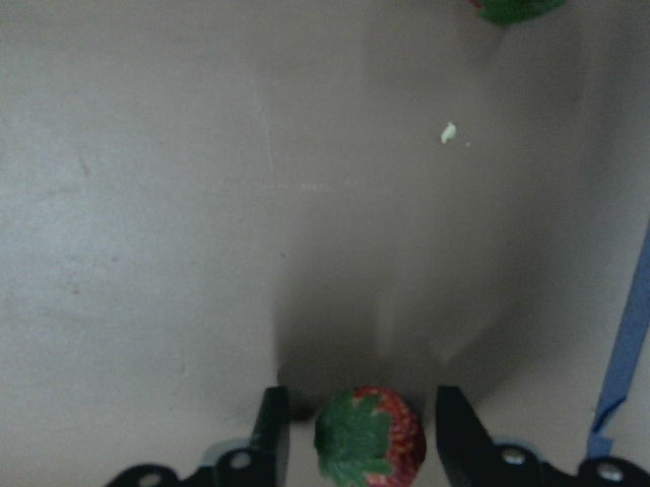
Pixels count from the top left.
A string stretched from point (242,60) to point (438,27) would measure 5.4 cm.
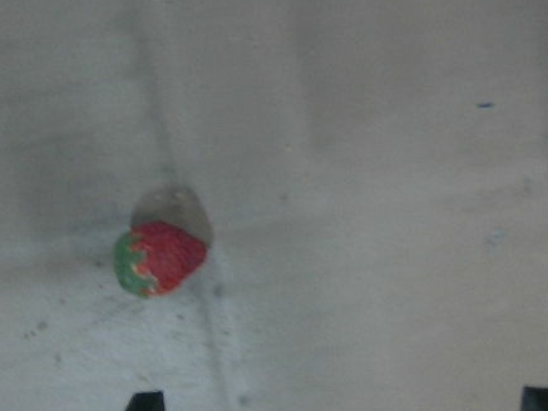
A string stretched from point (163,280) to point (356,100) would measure 10.9 cm.
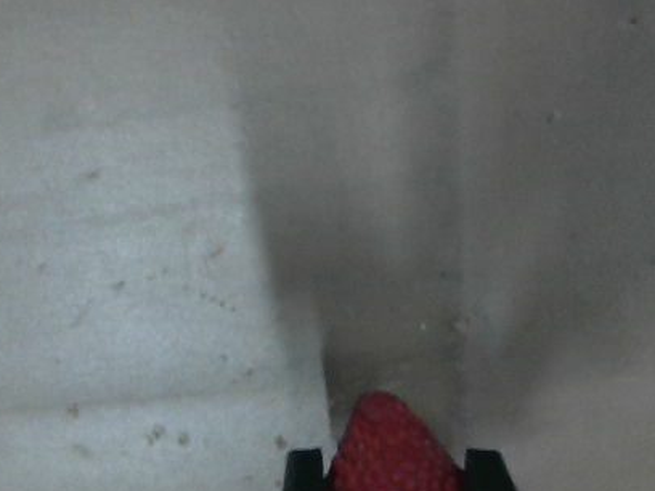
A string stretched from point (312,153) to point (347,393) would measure 5.5 cm.
